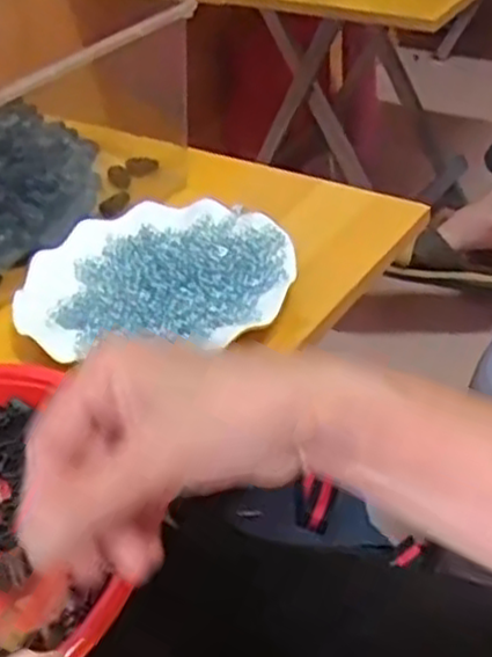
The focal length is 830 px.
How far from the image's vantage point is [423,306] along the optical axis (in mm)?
1321

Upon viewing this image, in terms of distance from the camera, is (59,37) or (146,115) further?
(59,37)

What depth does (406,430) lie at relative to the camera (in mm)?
312

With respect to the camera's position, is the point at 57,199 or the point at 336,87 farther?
the point at 336,87

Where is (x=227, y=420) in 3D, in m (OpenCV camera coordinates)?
(-0.007, 0.034, 0.306)

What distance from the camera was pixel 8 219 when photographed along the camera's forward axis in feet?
2.163

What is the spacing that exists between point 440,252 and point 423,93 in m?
0.947

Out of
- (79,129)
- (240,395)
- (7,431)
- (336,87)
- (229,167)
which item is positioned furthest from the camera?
(336,87)

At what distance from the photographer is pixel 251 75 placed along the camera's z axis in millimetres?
1658

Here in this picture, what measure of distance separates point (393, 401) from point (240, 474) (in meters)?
0.064

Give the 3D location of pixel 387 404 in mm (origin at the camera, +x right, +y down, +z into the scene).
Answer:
(53, 29, 310)

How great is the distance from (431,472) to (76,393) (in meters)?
0.139

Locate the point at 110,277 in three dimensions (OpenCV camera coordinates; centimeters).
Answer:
(-9.4, -3.5, 58.1)

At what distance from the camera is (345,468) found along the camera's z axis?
0.326 m

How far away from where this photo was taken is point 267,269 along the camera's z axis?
55.8 cm

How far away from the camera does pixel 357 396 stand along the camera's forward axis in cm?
30.8

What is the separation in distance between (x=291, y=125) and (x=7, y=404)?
1.376 metres

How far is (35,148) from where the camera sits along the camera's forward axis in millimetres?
727

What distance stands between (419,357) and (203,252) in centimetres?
78.0

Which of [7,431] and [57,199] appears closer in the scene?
[7,431]

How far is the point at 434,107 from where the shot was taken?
197.9cm

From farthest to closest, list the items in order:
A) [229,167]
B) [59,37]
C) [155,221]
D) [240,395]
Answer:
[59,37] > [229,167] > [155,221] > [240,395]

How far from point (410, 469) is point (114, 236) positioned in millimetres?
365
